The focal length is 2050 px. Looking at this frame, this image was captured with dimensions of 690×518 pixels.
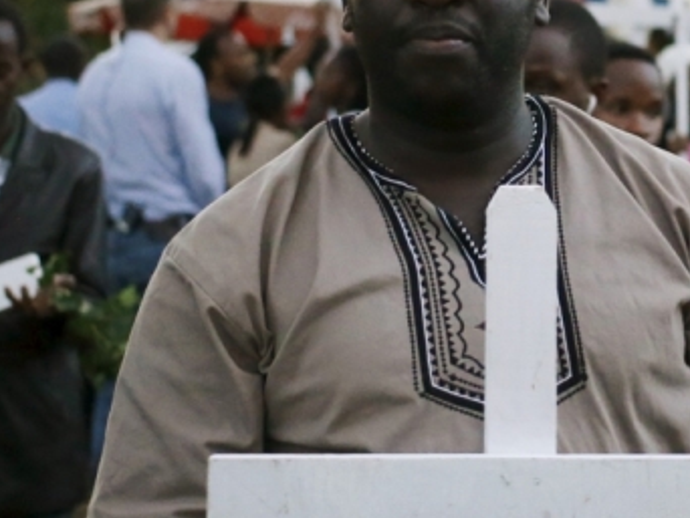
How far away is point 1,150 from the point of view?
4883 mm

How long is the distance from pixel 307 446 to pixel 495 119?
16.8 inches

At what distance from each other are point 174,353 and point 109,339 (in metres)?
2.65

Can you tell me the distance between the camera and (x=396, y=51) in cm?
226

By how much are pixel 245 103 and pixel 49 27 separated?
43.9 feet

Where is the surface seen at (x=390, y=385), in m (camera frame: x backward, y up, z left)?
(-2.15, -0.13, -0.05)

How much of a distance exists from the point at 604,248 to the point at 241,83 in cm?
890

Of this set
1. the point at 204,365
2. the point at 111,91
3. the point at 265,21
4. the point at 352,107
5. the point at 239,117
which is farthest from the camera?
the point at 265,21

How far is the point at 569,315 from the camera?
220 cm

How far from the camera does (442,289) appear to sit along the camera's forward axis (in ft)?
7.23

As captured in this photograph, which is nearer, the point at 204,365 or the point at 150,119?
the point at 204,365

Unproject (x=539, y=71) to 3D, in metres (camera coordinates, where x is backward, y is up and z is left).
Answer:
(-4.39, 0.40, -0.42)

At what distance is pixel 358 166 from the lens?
232 centimetres

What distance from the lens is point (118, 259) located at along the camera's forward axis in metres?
8.76

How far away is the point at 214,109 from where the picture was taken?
10.7m

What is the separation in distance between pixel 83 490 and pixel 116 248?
13.0ft

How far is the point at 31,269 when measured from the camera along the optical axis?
15.2 ft

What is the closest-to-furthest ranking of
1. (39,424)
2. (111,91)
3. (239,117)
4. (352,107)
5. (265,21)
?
(39,424) → (352,107) → (111,91) → (239,117) → (265,21)

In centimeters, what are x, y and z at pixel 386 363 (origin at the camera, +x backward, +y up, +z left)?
(-216, -11, -4)

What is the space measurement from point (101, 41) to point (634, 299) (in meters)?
27.0

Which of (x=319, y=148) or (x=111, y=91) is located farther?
(x=111, y=91)

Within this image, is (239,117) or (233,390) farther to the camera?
(239,117)

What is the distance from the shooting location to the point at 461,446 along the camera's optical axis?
2.15 meters
